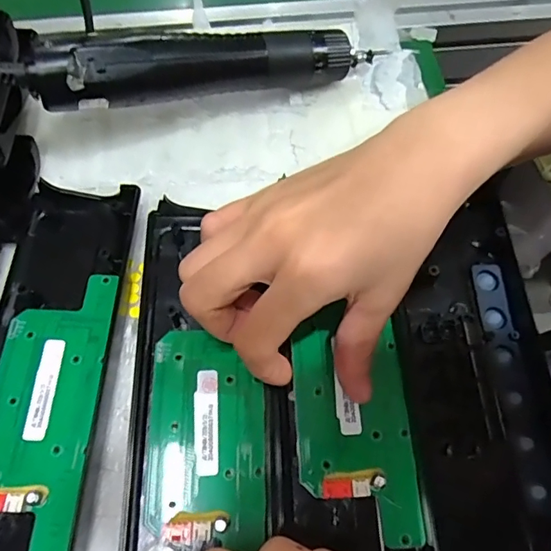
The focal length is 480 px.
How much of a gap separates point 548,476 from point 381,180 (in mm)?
164

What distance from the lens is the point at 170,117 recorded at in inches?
12.76

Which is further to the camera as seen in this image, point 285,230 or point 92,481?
point 92,481

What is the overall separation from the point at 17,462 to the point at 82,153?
19.0 centimetres

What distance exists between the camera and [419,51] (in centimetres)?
35.7

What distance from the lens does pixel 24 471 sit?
22.3 cm

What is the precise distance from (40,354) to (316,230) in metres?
0.158

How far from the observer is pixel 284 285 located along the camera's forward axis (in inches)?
7.56

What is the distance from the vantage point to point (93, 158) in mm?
314

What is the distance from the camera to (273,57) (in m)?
0.307

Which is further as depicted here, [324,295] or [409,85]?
[409,85]

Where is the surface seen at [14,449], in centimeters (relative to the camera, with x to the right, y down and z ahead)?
(-12.2, 8.2, 22.7)

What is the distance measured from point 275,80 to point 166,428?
0.743 ft

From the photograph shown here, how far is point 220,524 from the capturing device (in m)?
0.210

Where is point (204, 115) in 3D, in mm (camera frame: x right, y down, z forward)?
(-48, -109, 329)

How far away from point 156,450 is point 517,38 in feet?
1.377

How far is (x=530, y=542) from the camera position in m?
0.221

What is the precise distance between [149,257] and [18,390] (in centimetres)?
9.5

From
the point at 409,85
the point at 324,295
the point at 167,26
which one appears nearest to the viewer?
the point at 324,295

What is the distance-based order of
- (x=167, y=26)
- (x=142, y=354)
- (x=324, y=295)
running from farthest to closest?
(x=167, y=26) > (x=142, y=354) > (x=324, y=295)

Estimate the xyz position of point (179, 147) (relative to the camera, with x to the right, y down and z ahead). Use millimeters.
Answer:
(-63, -84, 318)

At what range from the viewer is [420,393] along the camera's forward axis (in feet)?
0.834

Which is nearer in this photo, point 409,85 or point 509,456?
point 509,456
